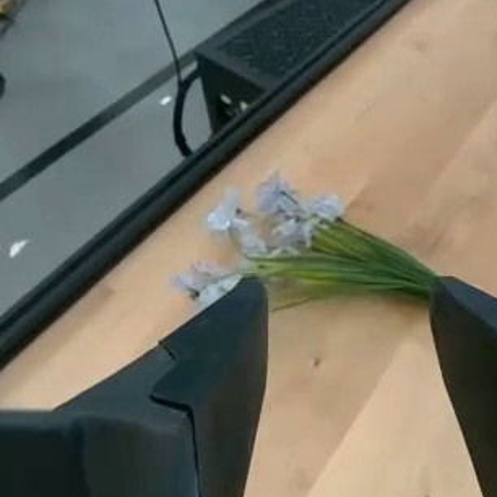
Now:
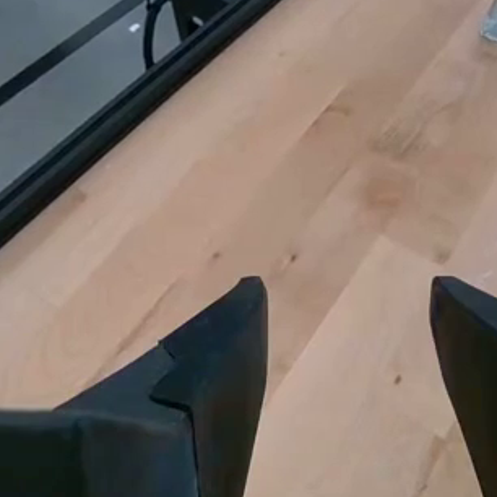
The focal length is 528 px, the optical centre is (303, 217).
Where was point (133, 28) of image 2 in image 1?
[164, 101]
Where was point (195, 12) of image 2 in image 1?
[223, 89]
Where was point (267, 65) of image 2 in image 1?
[292, 160]
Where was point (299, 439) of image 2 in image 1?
out of view
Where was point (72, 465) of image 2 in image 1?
on the gripper
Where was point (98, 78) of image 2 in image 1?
[129, 149]
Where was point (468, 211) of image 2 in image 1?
out of view
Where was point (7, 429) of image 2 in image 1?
on the gripper
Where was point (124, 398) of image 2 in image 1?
on the gripper
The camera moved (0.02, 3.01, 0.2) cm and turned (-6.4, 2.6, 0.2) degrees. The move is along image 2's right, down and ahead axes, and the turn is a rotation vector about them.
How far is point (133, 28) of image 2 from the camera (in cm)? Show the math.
In image 1: (164, 101)
Lens distortion: small
Corrected for the turn = (164, 101) rotated by (6.4, -2.6, -0.2) degrees = (133, 36)
Shift in y = 36 - 28 = 8 px, too small to triangulate
Estimated depth: about 187.8 cm
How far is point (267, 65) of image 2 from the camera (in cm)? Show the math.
In image 1: (292, 160)
Lens distortion: small
Corrected for the turn = (292, 160) rotated by (6.4, -2.6, -0.2) degrees = (267, 99)
Shift in y = 99 - 65 = 34 px
Pixels from centre = 99 - 217 = -118 px
Depth = (focal length * move down - pixels from centre * move ahead) / shift = (528 * 3.01 - (-118) * 0.2) / 34 = (1589.28 - (-23.6)) / 34 = 1612.88 / 34 = 47.4 cm
